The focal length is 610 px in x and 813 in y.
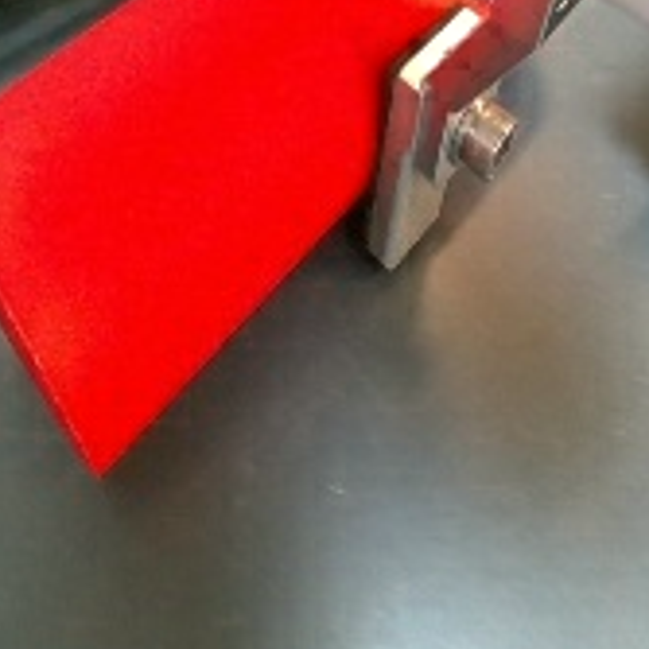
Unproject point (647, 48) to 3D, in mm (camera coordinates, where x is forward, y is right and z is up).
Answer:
(179, 93, 60)

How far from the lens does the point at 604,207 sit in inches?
6.07

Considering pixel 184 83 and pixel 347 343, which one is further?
pixel 347 343

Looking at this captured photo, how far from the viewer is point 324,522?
11.8 centimetres

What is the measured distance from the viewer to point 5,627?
4.09 inches

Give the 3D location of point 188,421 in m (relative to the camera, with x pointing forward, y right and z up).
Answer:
(0.122, -0.027, -0.015)

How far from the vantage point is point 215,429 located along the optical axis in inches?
4.80

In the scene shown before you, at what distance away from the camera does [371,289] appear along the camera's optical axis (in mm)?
138

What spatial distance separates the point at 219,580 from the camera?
111 mm

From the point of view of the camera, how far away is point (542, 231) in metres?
0.150

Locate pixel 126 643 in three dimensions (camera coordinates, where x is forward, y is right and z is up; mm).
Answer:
(106, -34, -41)

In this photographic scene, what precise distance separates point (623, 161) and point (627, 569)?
0.080 metres

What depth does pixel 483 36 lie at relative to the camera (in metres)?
0.116

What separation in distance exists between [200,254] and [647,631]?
0.094 meters

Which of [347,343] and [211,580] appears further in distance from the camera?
[347,343]

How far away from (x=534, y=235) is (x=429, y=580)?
0.224 feet

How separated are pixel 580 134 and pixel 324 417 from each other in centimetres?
9.3

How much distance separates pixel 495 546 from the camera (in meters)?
0.120
